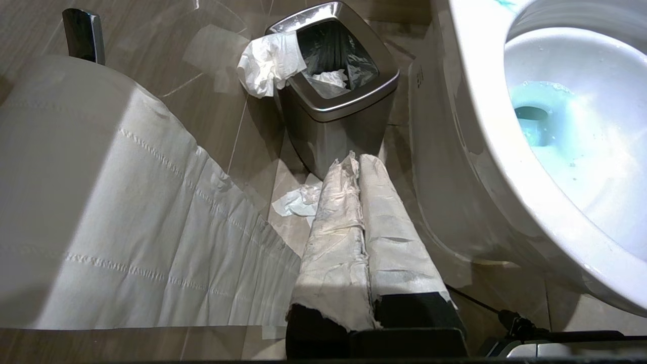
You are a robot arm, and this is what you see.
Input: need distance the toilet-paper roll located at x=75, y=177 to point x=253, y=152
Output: About 53.4 cm.
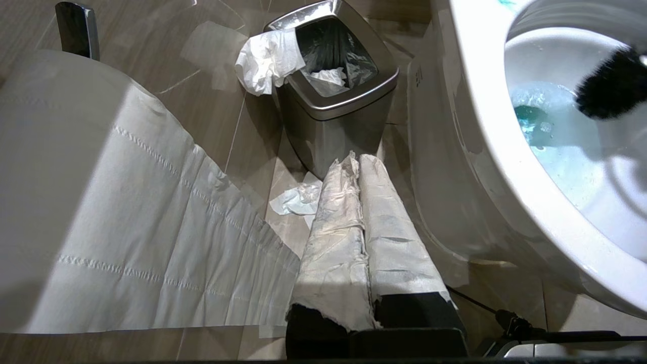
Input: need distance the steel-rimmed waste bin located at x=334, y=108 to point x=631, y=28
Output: About 43.1 cm.
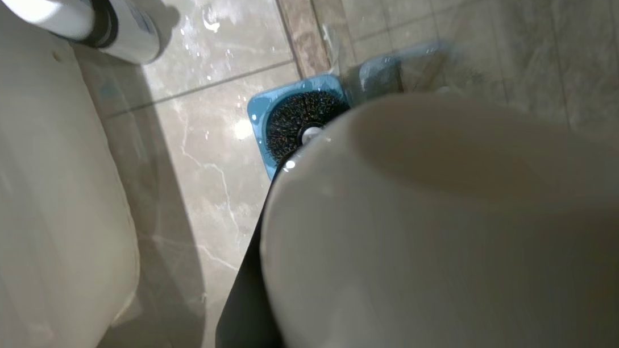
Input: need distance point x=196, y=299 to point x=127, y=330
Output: About 13.0 cm.
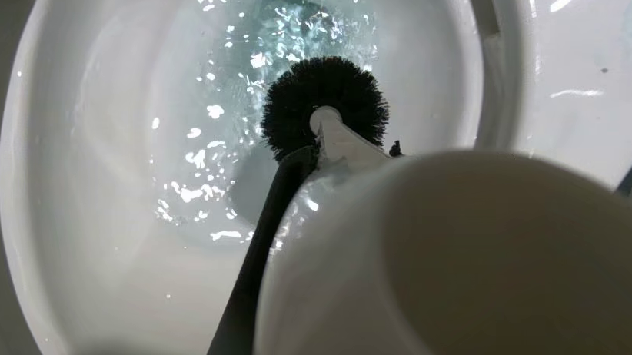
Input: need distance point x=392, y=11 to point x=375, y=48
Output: About 3.5 cm.
